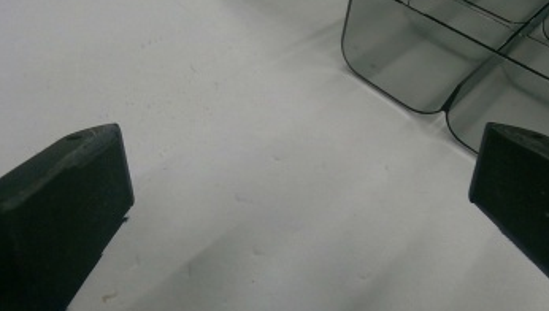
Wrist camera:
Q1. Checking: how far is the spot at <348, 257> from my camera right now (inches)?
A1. About 4.6 in

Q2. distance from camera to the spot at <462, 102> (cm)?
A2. About 15.8 cm

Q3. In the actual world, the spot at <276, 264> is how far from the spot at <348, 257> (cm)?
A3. About 2.5 cm

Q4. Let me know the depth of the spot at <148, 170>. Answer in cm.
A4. About 13.2 cm

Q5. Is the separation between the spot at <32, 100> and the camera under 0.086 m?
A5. No

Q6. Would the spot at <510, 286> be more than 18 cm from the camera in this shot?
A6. No

